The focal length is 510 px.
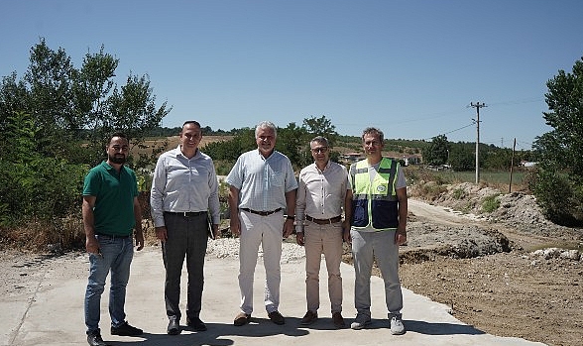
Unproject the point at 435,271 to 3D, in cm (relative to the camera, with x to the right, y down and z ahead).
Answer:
(248, 169, 883)

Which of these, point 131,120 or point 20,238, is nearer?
point 20,238

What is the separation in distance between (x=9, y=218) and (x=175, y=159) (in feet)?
19.9

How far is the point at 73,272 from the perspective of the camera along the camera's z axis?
24.1 ft

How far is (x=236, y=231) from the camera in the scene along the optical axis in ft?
16.3

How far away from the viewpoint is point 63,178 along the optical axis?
9.39m

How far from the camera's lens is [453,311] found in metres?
5.73

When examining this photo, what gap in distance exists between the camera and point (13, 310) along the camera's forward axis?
17.6 feet

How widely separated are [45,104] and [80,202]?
760cm

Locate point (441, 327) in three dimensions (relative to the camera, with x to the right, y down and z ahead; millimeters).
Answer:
(1459, 1502, 4985)

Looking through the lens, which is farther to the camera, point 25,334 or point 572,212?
point 572,212

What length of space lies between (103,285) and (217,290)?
2.15 metres

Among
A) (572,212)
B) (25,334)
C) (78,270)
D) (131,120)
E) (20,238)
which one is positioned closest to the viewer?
(25,334)

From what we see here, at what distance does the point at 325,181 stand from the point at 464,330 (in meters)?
1.95

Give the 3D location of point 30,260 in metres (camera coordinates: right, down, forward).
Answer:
(-4.13, 1.38, 8.17)

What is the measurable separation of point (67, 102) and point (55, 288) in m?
11.2

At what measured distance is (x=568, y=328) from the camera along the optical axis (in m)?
5.77

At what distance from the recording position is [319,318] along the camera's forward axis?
5231mm

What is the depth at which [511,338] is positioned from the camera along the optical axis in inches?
187

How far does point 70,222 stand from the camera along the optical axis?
9.54 metres

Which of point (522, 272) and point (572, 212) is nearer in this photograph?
point (522, 272)

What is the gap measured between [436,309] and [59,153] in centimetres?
948

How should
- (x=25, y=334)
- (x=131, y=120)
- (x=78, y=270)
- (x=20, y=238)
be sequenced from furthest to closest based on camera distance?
(x=131, y=120) → (x=20, y=238) → (x=78, y=270) → (x=25, y=334)
